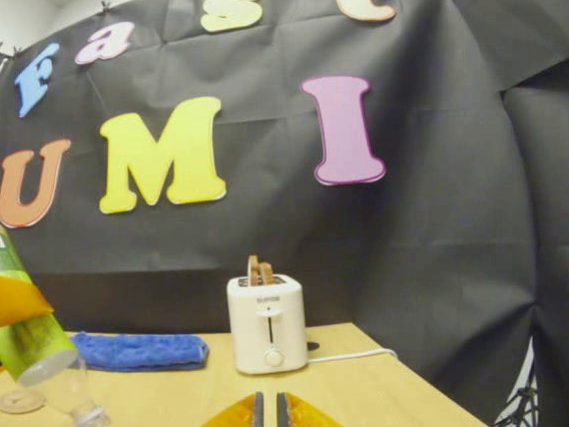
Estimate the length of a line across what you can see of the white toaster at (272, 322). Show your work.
Actual size ~ 12.3 cm
Edges: (230, 327), (304, 320)
Size in pixels = sqrt((304 - 230)**2 + (327 - 320)**2) = 74 px
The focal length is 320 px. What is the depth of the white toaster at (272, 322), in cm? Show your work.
Distance = focal length * actual size / size in pixels = 320 * 12.3 / 74 = 53.2 cm
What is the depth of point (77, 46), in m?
0.834
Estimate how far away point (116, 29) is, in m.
0.826
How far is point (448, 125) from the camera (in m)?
0.641
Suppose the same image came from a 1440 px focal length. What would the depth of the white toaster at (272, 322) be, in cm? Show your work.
Distance = focal length * actual size / size in pixels = 1440 * 12.3 / 74 = 239.4 cm
